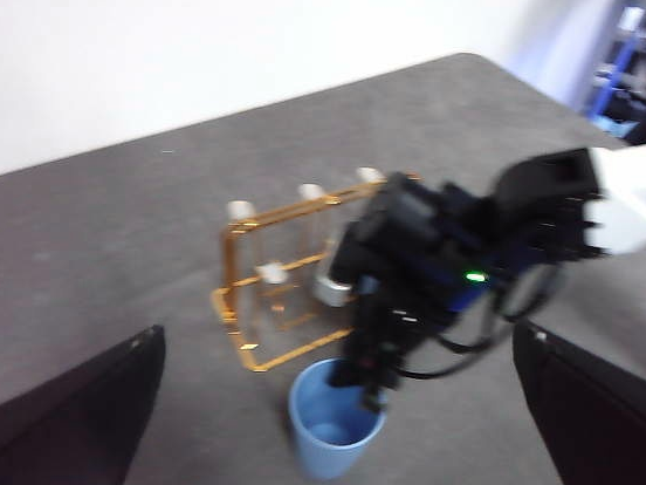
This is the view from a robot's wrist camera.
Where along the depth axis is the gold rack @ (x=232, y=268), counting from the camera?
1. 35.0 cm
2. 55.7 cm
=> 2.
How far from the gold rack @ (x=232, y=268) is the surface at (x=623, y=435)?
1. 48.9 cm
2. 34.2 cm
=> 1.
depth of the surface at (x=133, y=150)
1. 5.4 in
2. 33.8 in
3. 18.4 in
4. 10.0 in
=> 2.
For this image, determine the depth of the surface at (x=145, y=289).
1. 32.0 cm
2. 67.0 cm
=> 2.
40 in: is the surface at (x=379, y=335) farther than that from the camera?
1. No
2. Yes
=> 1.
